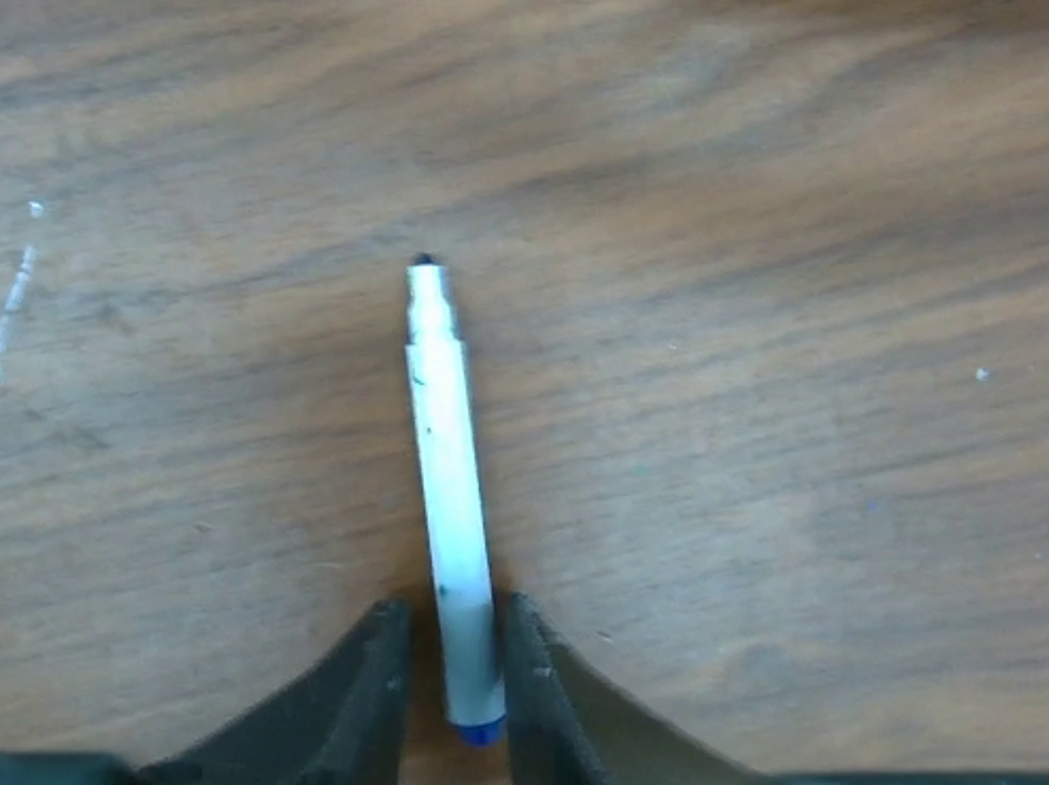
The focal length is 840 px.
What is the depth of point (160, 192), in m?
0.14
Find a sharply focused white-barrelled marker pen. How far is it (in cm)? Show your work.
Position in the image: (475, 700)
Opposite edges: (424, 254), (480, 744)
Apparent span = √((480 - 424)² + (744 - 254)²) = 493 px
Physical span ≈ 8.6 cm
Depth = focal length × physical span / apparent span = 840 × 8.6 / 493 = 14.7 cm
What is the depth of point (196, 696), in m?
0.15
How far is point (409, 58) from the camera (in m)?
0.13
